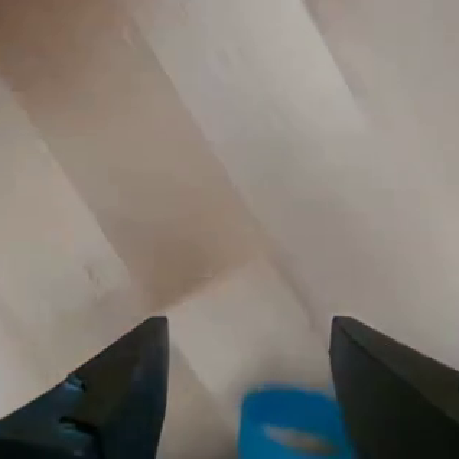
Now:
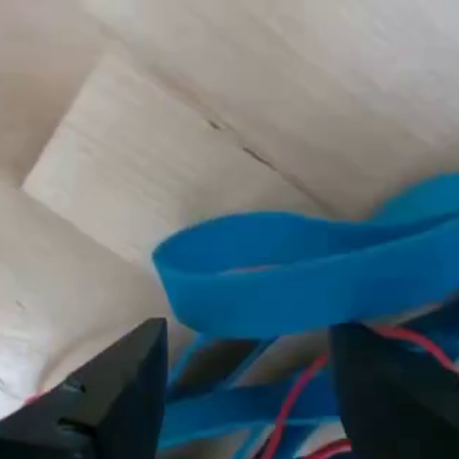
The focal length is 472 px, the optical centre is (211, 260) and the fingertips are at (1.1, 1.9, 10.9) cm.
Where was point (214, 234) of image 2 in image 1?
[285, 399]
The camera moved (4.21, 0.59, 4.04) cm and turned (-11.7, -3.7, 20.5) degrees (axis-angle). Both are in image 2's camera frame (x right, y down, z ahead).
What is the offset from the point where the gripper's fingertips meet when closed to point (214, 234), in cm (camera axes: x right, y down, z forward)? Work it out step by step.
Same point in image 1: (285, 399)
Lens distortion: small
With the camera's turn undone = (285, 399) rotated by (11.7, 3.7, -20.5) degrees = (340, 263)
Parallax in x = 340 − 214 = 126 px
Pixels from centre = 340 − 211 = 129 px
Depth = (focal length × move right − pixels from centre × move ahead) ÷ parallax = (472 × 4.21 − 129 × 4.04) ÷ 126 = (1987.12 − 521.16) ÷ 126 = 1465.96 ÷ 126 = 11.6 cm
Right of the camera = (x − centre x) × depth ÷ focal length = (214 − 211) × 11.6 ÷ 472 = 0.1 cm
Down from the camera = (y − centre y) × depth ÷ focal length = (234 − 260) × 11.6 ÷ 472 = -0.6 cm
From the fingertips = (right, down, depth) − fingertips = (0.1, -0.6, 11.6) − (1.1, 1.9, 10.9) = (-1.0, -2.5, 0.7) cm
Is that point where the fingertips would close? no
